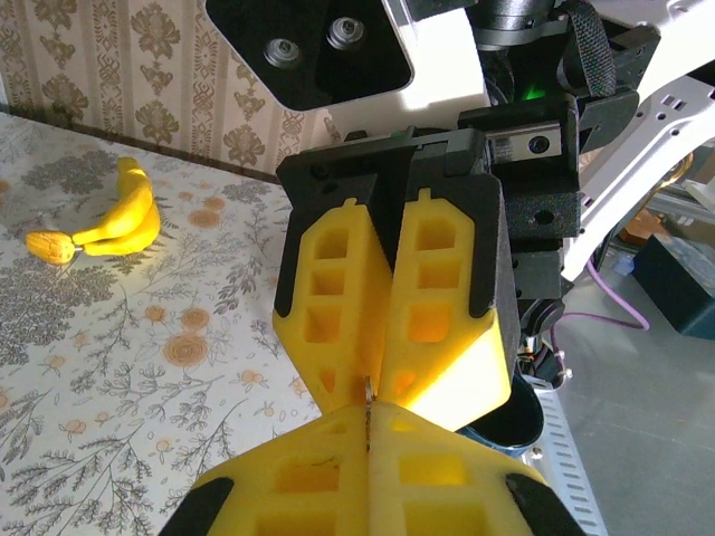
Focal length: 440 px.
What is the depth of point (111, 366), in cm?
38.3
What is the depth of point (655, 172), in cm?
35.5
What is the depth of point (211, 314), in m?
0.457
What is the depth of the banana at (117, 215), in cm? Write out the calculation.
Actual size ≈ 12.3 cm
Opposite edges: (59, 264), (151, 188)
Size in the image = √((151 − 59)² + (264 − 188)²) = 119 px
Distance from the camera = focal length × actual size / size in the image = 440 × 12.3 / 119 = 45.5 cm
